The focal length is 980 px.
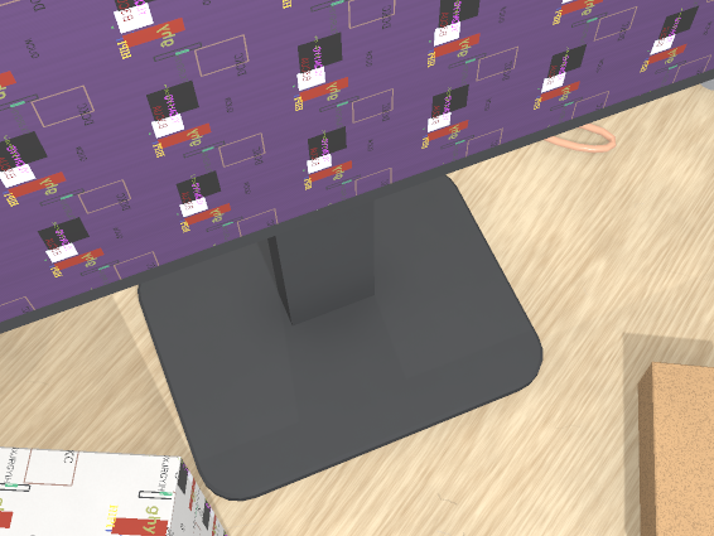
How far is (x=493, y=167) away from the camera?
26.42 inches

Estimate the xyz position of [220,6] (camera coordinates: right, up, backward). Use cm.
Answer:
(-4.8, 9.1, -34.6)

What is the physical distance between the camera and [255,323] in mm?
607

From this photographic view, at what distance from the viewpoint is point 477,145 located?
492 mm

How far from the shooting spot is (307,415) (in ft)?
1.897

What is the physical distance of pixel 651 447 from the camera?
1.785 feet

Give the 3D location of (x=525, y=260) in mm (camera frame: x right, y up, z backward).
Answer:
(110, 5, -636)

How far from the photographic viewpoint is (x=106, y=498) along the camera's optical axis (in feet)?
1.198

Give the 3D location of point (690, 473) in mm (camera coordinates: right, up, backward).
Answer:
(182, -112, -530)

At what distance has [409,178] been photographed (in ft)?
1.621

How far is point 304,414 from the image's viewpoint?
0.579 meters

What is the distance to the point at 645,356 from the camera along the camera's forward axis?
603 mm
